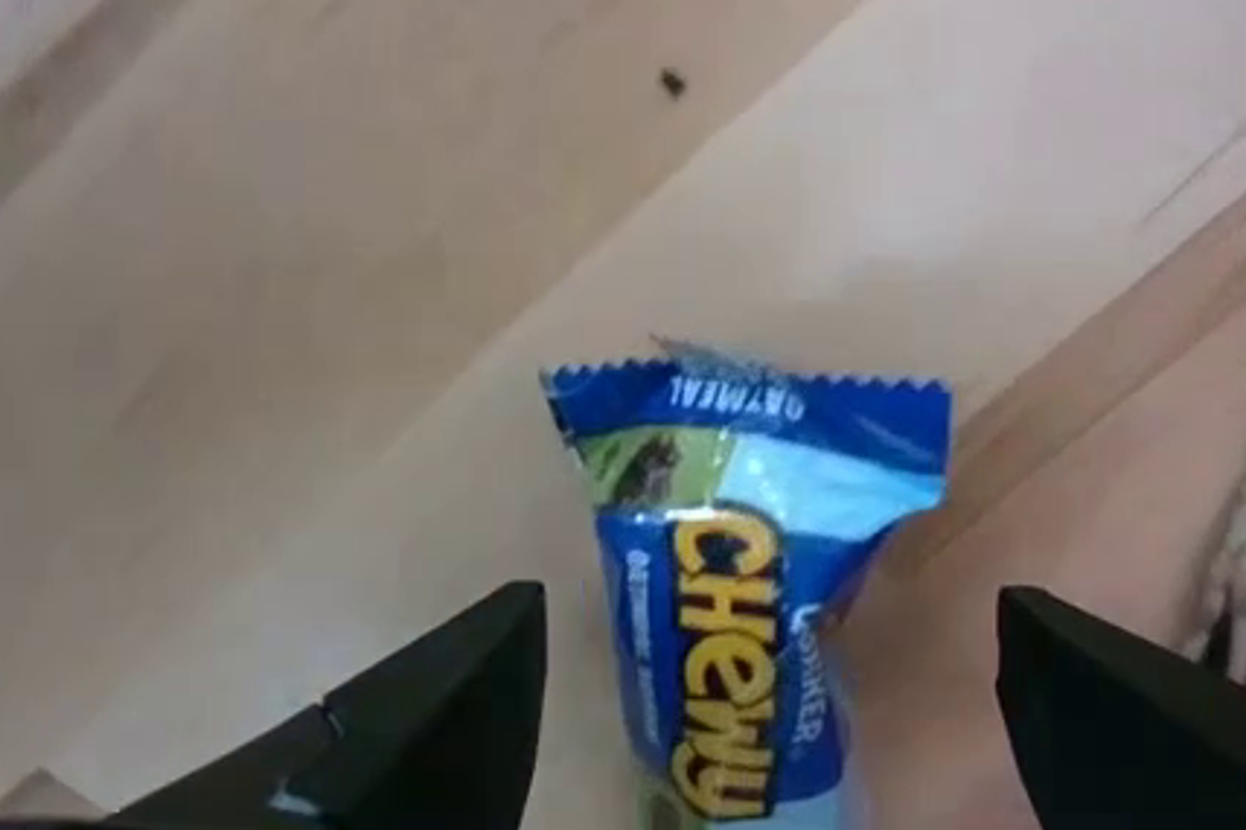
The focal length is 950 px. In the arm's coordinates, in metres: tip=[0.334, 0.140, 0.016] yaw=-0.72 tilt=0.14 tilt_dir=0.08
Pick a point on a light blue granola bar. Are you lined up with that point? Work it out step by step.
Light blue granola bar: at (746, 677)
Spot straight below the gripper: (773, 625)
Error right in the picture ~ -0.006 m
Error up in the picture ~ 0.003 m
Picture right, in the arm's axes = (cos(yaw), sin(yaw)) = (cos(-0.72), sin(-0.72)) = (0.752, -0.659)
Picture up, in the arm's axes = (-sin(yaw), cos(yaw)) = (0.659, 0.752)
Move = error right * picture right + error up * picture up = -0.006 * (0.752, -0.659) + 0.003 * (0.659, 0.752) = (-0.003, 0.006) m
New position = tip + move = (0.334, 0.140) + (-0.003, 0.006) = (0.331, 0.146) m
Distance to move = sqrt((-0.003)**2 + 0.006**2) = 0.007 m
Lined up (within 0.02 m)? 0.007 < 0.02, so yes
